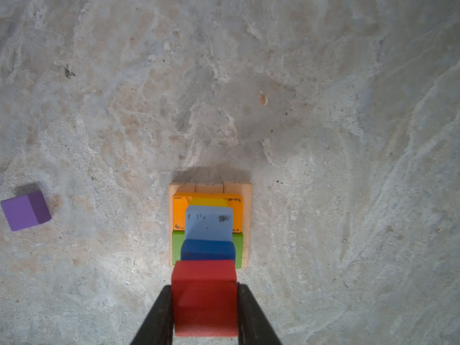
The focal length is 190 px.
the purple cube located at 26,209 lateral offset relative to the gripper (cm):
16.7 left
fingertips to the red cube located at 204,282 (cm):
1.1
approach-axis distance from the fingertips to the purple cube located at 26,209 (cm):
9.5
